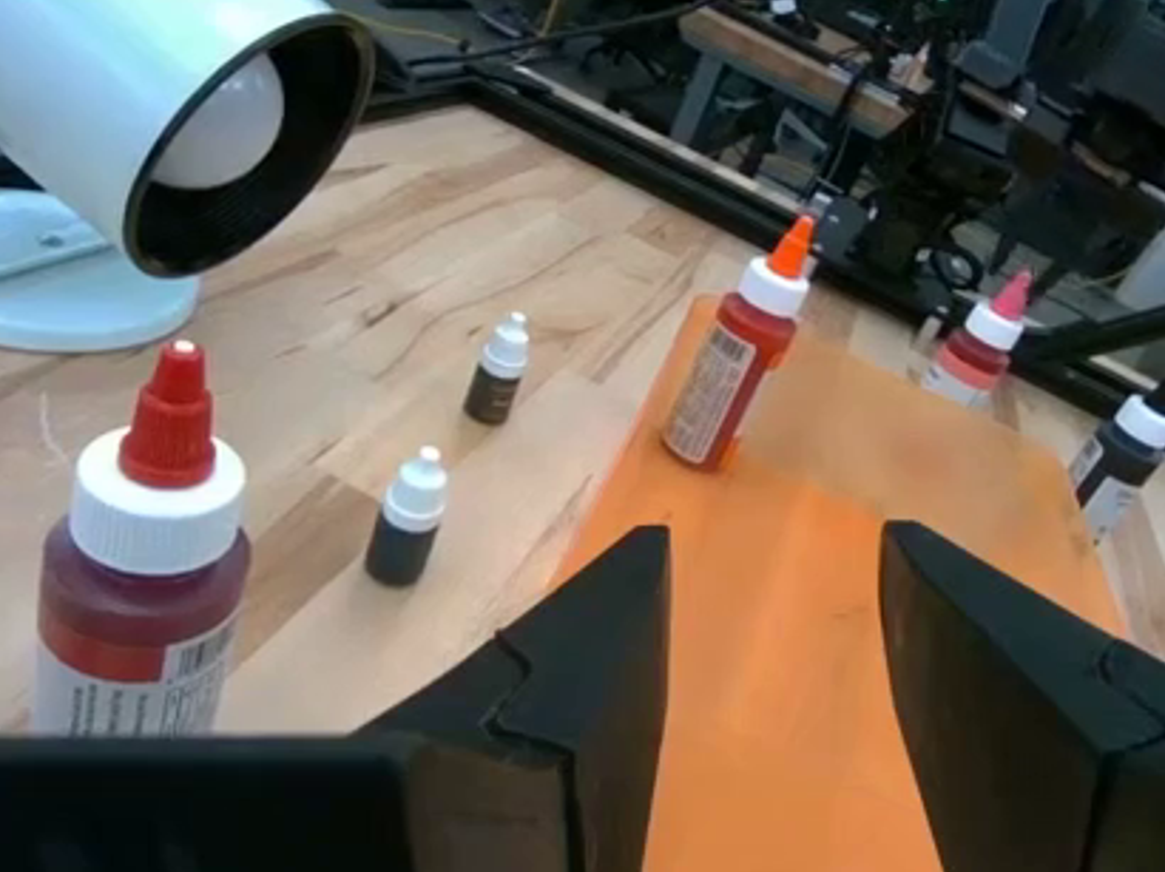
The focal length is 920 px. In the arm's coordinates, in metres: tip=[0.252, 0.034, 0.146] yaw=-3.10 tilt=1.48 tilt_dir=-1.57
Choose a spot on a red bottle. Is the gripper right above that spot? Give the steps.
Red bottle: at (143, 543)
Where the gripper would land: below the image
Gap right in the image ≈ -0.088 m
Gap up in the image ≈ 0.043 m
Image right, in the arm's axes = (cos(yaw), sin(yaw)) = (cos(-3.10), sin(-3.10)) = (-0.999, -0.042)
Image up, in the arm's axes = (-sin(yaw), cos(yaw)) = (0.042, -0.999)
Move = gap right · image right + gap up · image up = -0.088 · (-0.999, -0.042) + 0.043 · (0.042, -0.999) = (0.090, -0.039) m
New position = tip + move = (0.252, 0.034) + (0.090, -0.039) = (0.342, -0.005) m
Length of the move = √(0.090² + (-0.039)²) = 0.098 m
Lined up (within 0.02 m)? 0.098 ≥ 0.02, so no
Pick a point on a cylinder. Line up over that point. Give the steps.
Cylinder: at (83, 61)
Where the gripper would land: below the image
Gap right in the image ≈ -0.185 m
Gap up in the image ≈ 0.182 m
Image right, in the arm's axes = (cos(yaw), sin(yaw)) = (cos(-3.10), sin(-3.10)) = (-0.999, -0.042)
Image up, in the arm's axes = (-sin(yaw), cos(yaw)) = (0.042, -0.999)
Move = gap right · image right + gap up · image up = -0.185 · (-0.999, -0.042) + 0.182 · (0.042, -0.999) = (0.192, -0.174) m
New position = tip + move = (0.252, 0.034) + (0.192, -0.174) = (0.444, -0.140) m
Length of the move = √(0.192² + (-0.174)²) = 0.259 m
Already lined up (within 0.02 m)? 0.259 ≥ 0.02, so no
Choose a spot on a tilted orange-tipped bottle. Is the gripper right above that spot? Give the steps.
Tilted orange-tipped bottle: at (737, 356)
Where the gripper would land: below the image
Gap right in the image ≈ 0.038 m
Gap up in the image ≈ 0.276 m
Image right, in the arm's axes = (cos(yaw), sin(yaw)) = (cos(-3.10), sin(-3.10)) = (-0.999, -0.042)
Image up, in the arm's axes = (-sin(yaw), cos(yaw)) = (0.042, -0.999)
Move = gap right · image right + gap up · image up = 0.038 · (-0.999, -0.042) + 0.276 · (0.042, -0.999) = (-0.026, -0.277) m
New position = tip + move = (0.252, 0.034) + (-0.026, -0.277) = (0.226, -0.243) m
Length of the move = √((-0.026)² + (-0.277)²) = 0.278 m
Lined up (within 0.02 m)? 0.278 ≥ 0.02, so no
